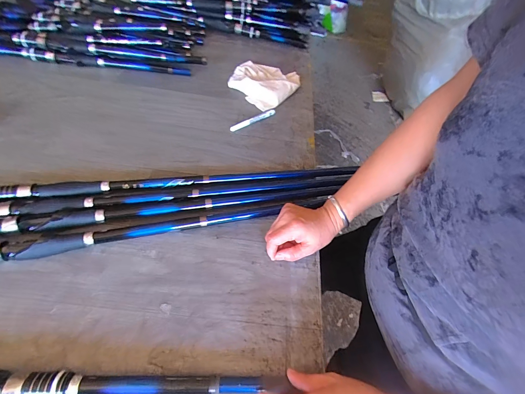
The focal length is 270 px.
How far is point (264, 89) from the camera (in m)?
0.692
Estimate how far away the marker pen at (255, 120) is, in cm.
63.3
